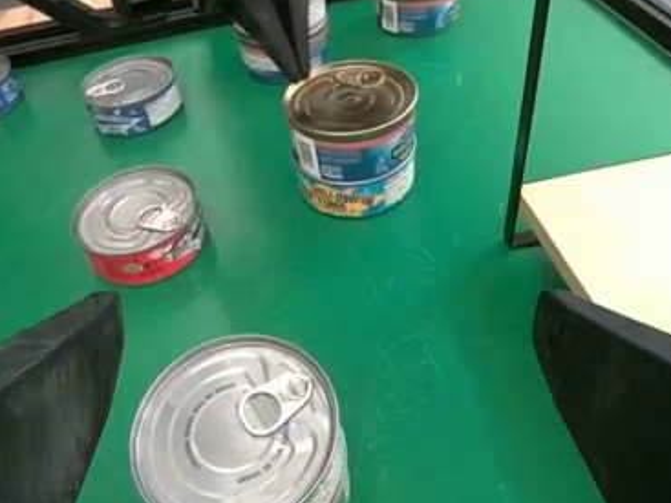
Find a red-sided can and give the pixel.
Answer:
[139,224]

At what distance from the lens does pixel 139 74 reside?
51.9cm

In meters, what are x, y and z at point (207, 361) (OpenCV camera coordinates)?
(-0.057, 0.049, 0.263)

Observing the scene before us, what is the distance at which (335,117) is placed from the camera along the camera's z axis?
36.7 cm

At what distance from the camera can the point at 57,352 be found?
0.08 m

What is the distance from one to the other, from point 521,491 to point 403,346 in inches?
3.61

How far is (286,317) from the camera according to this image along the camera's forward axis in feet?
1.17

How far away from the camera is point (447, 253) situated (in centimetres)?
37.9

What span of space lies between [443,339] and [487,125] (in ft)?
0.67

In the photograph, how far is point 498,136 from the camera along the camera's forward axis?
17.95 inches

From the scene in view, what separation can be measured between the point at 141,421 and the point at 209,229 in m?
0.19

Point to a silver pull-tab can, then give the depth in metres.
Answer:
(240, 432), 0.240 metres

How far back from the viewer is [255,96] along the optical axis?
0.53 meters

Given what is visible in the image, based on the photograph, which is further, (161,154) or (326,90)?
(161,154)

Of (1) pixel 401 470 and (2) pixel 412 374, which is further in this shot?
(2) pixel 412 374

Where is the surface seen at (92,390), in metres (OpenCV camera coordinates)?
(-0.038, 0.021, 0.089)

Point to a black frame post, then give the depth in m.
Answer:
(529,97), 0.297 m

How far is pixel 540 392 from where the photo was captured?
0.31m

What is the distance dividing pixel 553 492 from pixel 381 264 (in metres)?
0.16

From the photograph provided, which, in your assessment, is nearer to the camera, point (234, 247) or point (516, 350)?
point (516, 350)
